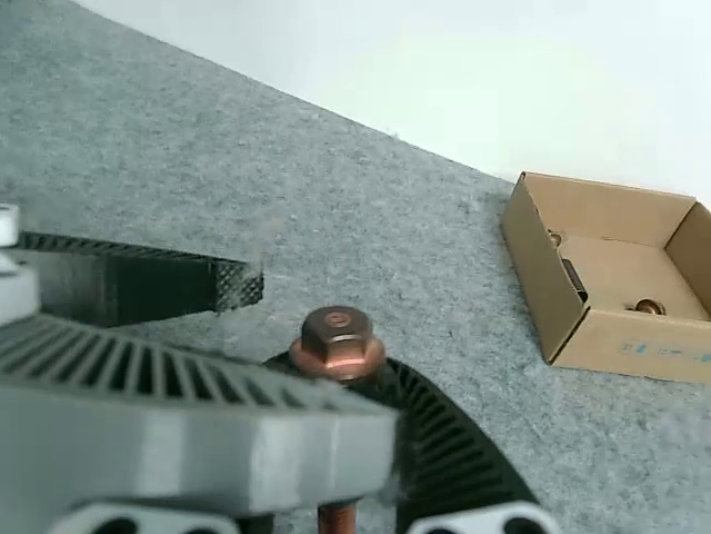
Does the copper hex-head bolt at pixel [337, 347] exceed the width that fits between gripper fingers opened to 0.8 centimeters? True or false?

True

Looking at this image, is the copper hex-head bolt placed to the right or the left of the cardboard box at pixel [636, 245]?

Left

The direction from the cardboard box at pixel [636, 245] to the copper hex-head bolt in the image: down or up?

Down

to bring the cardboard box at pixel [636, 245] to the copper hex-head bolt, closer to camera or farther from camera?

Closer

